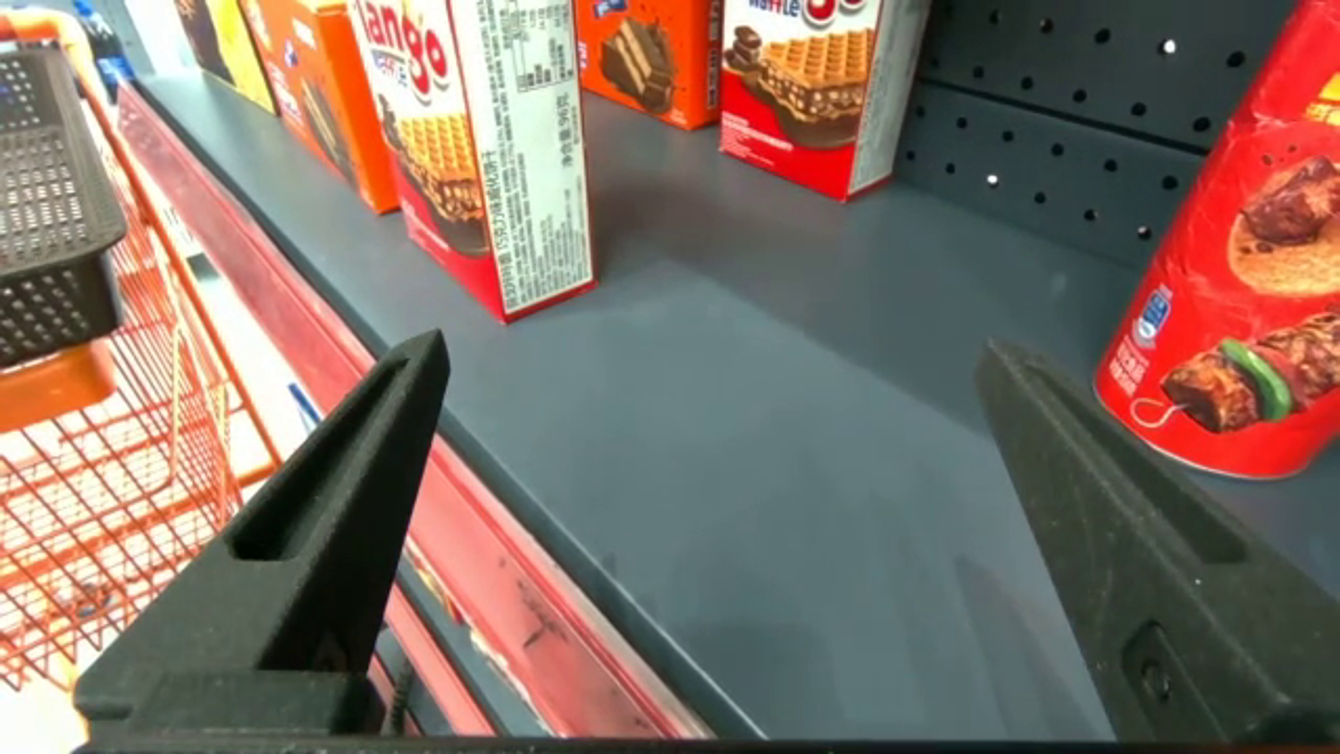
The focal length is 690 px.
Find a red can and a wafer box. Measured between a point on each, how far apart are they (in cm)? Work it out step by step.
Red can: at (1217, 380), depth ≈ 21.8 cm
Wafer box: at (817, 53), depth ≈ 35.3 cm
Difference in the image plane ≈ 19.5 cm
Depth difference = 35.3 − 21.8 = 13.5 cm
Distance = √(difference in the image plane² + depth difference²) = √(19.5² + 13.5²) = 23.7 cm
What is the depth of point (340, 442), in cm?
9.6
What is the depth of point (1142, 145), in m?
0.32
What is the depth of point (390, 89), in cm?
29.3
